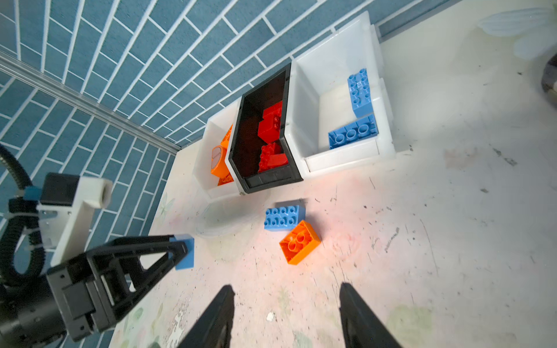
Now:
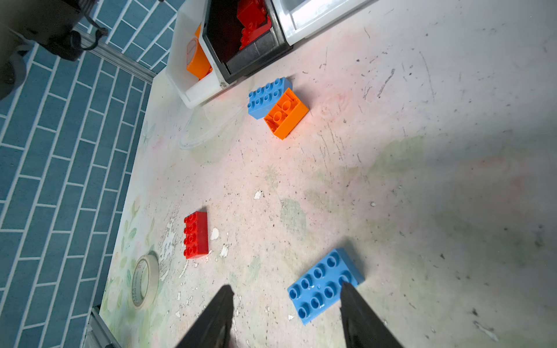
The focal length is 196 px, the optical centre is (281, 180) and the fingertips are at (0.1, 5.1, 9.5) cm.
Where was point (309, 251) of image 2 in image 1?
out of view
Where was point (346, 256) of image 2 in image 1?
out of view
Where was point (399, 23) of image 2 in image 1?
[400, 184]
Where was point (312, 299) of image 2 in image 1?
out of view
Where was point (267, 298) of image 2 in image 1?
out of view
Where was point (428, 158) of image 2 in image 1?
[437, 337]
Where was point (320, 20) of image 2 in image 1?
[330, 168]
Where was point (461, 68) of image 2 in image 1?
[460, 250]
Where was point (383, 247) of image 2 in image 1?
out of view
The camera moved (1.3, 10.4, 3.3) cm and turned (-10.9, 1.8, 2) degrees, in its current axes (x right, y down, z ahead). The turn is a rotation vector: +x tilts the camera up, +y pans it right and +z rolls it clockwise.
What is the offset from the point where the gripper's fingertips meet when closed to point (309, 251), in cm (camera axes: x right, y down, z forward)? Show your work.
In image 1: out of view, so can't triangulate
Depth ≈ 20.5 cm
Right of the camera ≈ 3.0 cm
Down from the camera ≈ 6.9 cm
Offset = (right, down, depth) - fingertips = (3.0, 6.9, 20.5) - (0.1, 5.1, 9.5) = (2.9, 1.8, 11.0) cm
If I closed now, would that point be between the fingertips? no
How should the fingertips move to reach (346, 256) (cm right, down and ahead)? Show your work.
In image 1: out of view, so can't triangulate
Depth ≈ 17.6 cm
Right of the camera ≈ 5.9 cm
Down from the camera ≈ 6.4 cm
Offset = (right, down, depth) - fingertips = (5.9, 6.4, 17.6) - (0.1, 5.1, 9.5) = (5.8, 1.3, 8.1) cm
If I closed now, would that point be between the fingertips? no
